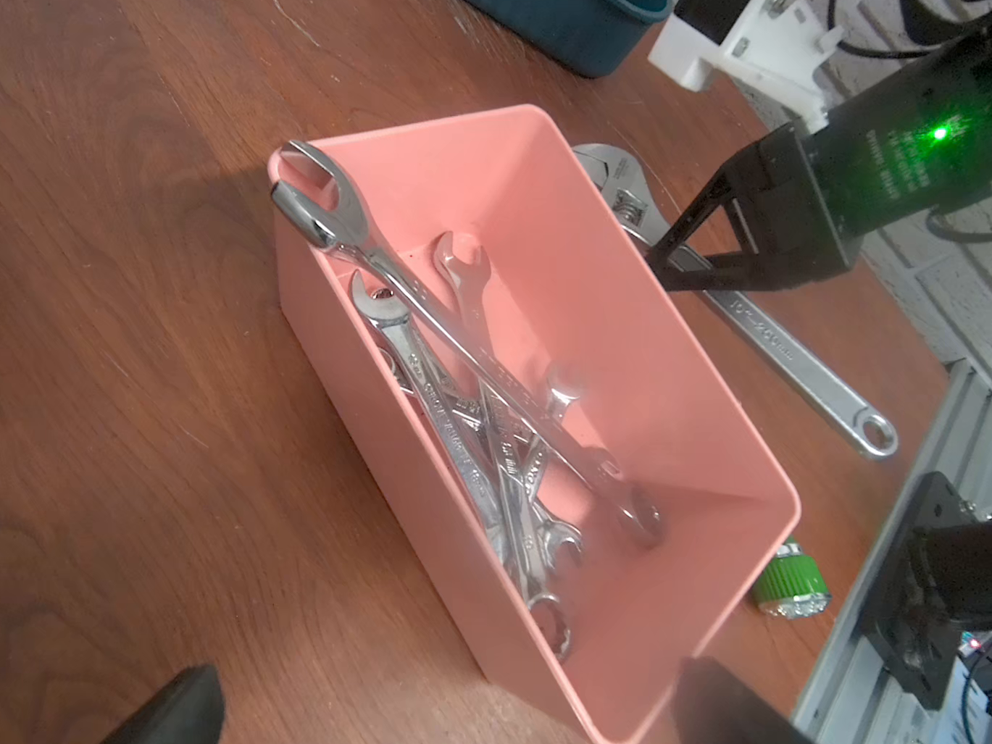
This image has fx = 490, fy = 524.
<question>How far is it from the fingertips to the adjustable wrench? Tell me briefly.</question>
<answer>0.285 metres away.</answer>
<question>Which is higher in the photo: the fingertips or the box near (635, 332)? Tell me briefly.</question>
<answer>In the photo, the box near (635, 332) appears higher than the fingertips.</answer>
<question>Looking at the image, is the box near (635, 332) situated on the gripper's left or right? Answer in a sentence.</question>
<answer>I'm going with right.</answer>
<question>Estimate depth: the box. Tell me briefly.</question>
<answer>Looks like 0.258 metres.</answer>
